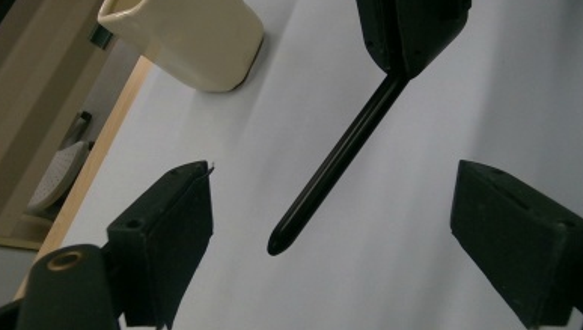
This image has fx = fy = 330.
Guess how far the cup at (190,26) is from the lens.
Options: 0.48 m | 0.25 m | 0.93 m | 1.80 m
0.25 m
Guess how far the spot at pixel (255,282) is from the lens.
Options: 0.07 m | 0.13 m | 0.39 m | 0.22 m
0.22 m
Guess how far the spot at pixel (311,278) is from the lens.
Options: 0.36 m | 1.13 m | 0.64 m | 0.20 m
0.20 m
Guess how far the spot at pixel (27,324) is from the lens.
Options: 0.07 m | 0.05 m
0.05 m
